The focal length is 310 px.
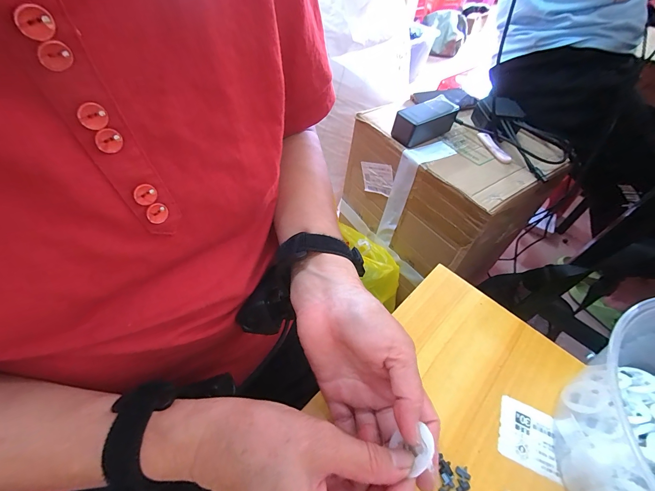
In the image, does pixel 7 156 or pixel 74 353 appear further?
pixel 74 353

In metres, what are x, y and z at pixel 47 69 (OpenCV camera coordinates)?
(-0.122, -0.077, 0.135)

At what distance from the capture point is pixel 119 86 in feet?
0.52

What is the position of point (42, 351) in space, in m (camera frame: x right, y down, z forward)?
(-0.176, 0.066, 0.192)

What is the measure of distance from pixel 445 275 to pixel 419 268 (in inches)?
12.20

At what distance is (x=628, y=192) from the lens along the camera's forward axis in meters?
0.68

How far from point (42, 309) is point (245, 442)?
0.14 metres

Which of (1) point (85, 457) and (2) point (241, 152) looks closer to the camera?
(1) point (85, 457)

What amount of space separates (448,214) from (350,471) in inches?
18.16

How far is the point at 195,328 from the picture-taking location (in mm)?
236

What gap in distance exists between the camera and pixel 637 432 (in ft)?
0.81

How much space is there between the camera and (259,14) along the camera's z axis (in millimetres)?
194

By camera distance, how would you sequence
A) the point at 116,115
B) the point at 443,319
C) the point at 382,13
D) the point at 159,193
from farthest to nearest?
the point at 382,13 > the point at 443,319 > the point at 159,193 > the point at 116,115

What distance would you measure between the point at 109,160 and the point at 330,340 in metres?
0.17

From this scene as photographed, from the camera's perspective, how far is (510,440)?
10.19 inches

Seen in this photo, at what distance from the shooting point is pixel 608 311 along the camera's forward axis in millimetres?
916

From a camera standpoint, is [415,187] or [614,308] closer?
[415,187]

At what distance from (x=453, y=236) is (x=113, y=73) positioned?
0.53 meters

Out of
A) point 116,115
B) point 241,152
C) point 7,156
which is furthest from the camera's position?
point 241,152

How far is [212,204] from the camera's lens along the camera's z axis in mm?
223

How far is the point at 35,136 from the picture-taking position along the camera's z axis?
0.465 ft

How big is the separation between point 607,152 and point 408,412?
32.66 inches

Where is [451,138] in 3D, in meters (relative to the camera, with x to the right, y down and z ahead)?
(0.245, -0.211, 0.613)
